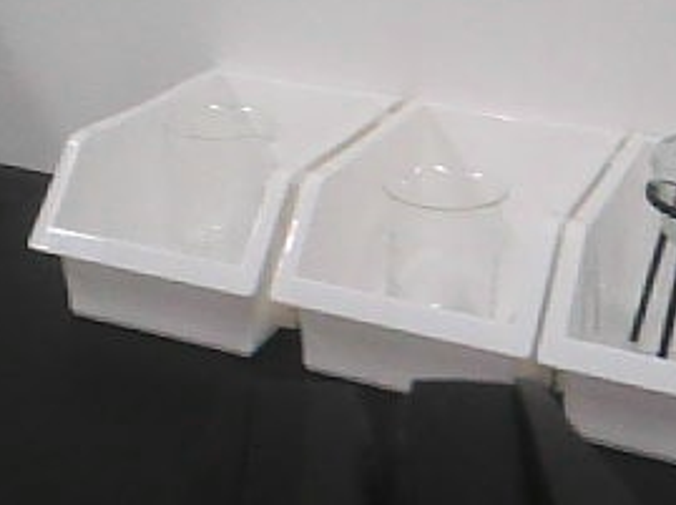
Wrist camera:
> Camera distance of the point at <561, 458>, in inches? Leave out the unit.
4
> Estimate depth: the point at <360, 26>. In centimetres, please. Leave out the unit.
87
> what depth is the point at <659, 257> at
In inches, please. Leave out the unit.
26
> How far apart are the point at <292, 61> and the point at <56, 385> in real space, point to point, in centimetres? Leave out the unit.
31
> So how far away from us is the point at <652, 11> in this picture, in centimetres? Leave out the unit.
79
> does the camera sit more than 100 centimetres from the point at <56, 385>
nope
